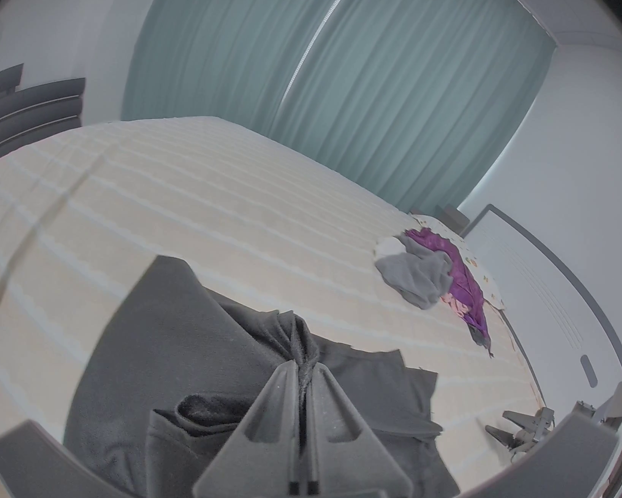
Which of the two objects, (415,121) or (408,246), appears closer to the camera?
(408,246)

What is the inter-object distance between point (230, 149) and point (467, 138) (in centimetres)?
165.9

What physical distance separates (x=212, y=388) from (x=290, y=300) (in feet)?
0.533

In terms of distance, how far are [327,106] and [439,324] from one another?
4.857 ft

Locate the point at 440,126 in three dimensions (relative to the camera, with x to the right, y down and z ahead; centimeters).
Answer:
(95.7, -92.7, 118.6)

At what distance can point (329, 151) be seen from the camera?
142.8 centimetres

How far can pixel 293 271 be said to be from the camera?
0.313 metres

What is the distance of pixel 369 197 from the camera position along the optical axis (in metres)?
1.093

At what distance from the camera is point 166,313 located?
5.99 inches

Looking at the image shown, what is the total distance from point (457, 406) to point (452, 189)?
5.663 ft

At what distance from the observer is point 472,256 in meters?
0.870

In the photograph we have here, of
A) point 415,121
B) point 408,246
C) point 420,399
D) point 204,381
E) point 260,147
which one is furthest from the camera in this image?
point 415,121

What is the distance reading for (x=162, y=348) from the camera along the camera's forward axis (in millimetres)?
126

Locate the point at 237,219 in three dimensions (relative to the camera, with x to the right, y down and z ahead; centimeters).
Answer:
(-13.4, -5.5, 34.7)

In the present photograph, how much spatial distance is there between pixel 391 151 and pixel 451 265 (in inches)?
48.49

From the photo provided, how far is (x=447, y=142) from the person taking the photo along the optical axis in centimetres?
123.8

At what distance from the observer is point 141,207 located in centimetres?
25.2

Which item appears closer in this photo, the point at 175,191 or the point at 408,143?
the point at 175,191

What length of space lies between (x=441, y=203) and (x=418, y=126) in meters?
0.687

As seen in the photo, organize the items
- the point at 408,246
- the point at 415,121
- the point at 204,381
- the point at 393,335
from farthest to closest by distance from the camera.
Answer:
1. the point at 415,121
2. the point at 408,246
3. the point at 393,335
4. the point at 204,381

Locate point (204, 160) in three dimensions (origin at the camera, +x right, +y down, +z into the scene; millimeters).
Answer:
(-291, -250, 479)

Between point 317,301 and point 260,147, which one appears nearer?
point 317,301

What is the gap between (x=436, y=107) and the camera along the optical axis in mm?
1118
